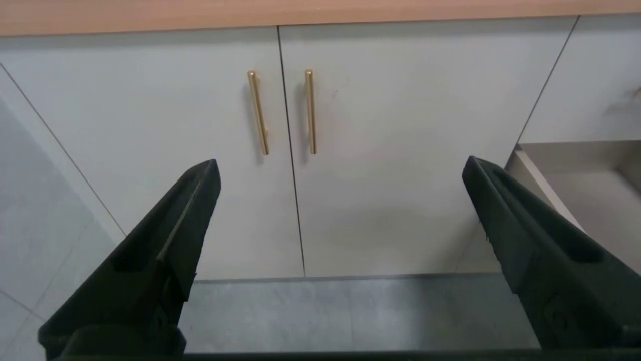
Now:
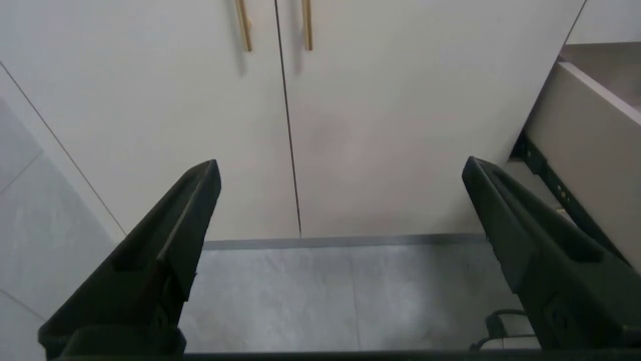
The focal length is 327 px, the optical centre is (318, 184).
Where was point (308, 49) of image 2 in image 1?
[314, 151]
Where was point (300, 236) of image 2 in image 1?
[305, 274]
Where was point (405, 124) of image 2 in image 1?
[392, 197]
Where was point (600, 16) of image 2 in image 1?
[544, 125]
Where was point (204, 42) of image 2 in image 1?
[231, 146]
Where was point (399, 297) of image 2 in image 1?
[390, 327]
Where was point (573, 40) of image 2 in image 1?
[525, 140]
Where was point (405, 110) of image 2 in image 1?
[392, 188]
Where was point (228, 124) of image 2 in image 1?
[248, 198]
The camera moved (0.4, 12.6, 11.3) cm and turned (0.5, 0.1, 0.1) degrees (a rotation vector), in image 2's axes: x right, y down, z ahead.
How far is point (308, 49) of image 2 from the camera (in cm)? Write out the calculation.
Match in image 1: (314, 151)
Lens distortion: small
Corrected for the turn = (314, 151) rotated by (-0.5, -0.1, -0.1) degrees = (313, 154)
Shift in y = 154 - 49 = 105 px
Pixels from centre = 154 - 184 = -30 px
Depth = (focal length · move down - pixels from centre · move ahead) / shift = (327 · 12.6 - (-30) · 11.3) / 105 = (4120.2 - (-339)) / 105 = 4459.2 / 105 = 42.5 cm
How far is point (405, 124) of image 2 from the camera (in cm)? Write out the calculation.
Match in image 1: (392, 197)
Lens distortion: small
Corrected for the turn = (392, 197) rotated by (-0.5, -0.1, -0.1) degrees = (391, 200)
Shift in y = 200 - 124 = 76 px
Pixels from centre = 200 - 184 = 16 px
Depth = (focal length · move down - pixels from centre · move ahead) / shift = (327 · 12.6 - 16 · 11.3) / 76 = (4120.2 - 180.8) / 76 = 3939.4 / 76 = 51.8 cm
